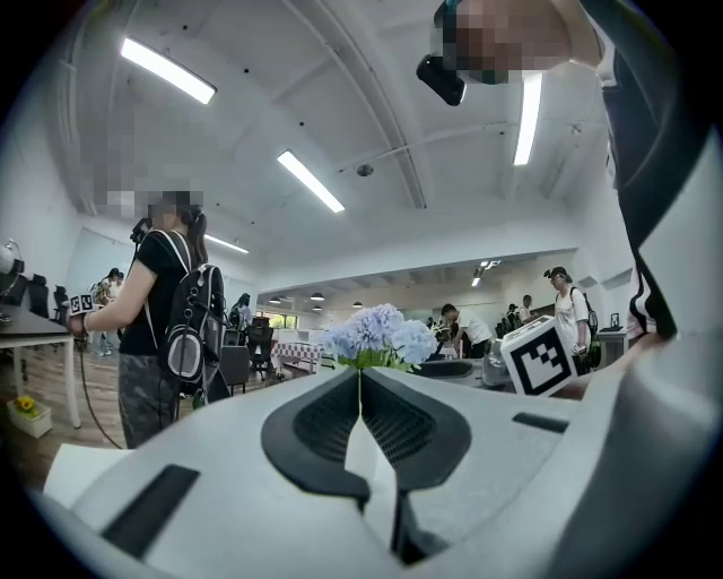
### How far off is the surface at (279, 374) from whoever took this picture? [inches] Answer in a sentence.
Seen from the camera, the surface at (279, 374) lies at a depth of 100.6 in.

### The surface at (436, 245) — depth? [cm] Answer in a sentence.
The range from the camera to the surface at (436, 245) is 296.9 cm.

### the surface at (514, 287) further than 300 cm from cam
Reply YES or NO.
YES.

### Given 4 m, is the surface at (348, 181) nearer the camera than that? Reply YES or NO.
YES.

